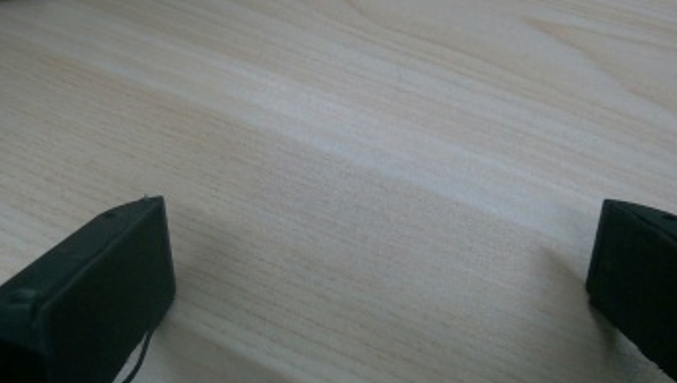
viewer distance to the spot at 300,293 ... 99mm
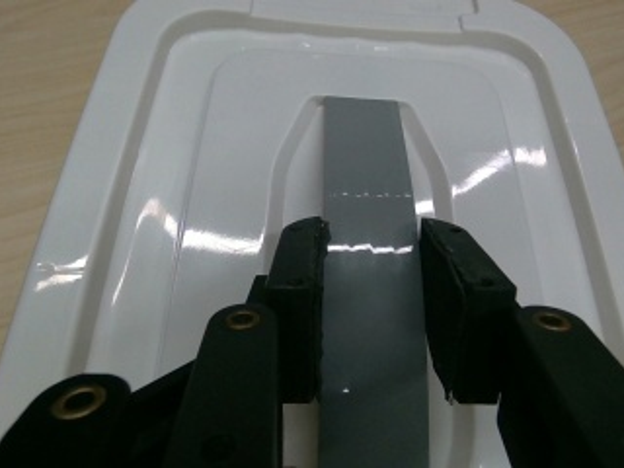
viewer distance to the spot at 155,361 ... 143mm
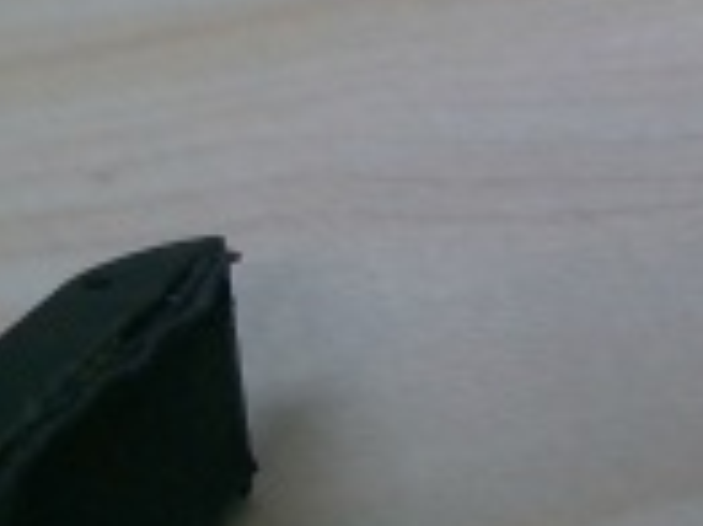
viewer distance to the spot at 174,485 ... 83mm
